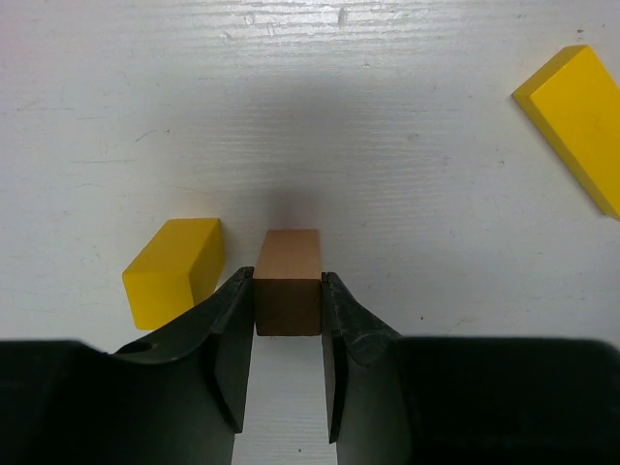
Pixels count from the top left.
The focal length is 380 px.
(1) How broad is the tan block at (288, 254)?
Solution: Just about 0.9 in.
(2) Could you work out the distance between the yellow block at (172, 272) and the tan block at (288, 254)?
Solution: They're about 1.8 in apart.
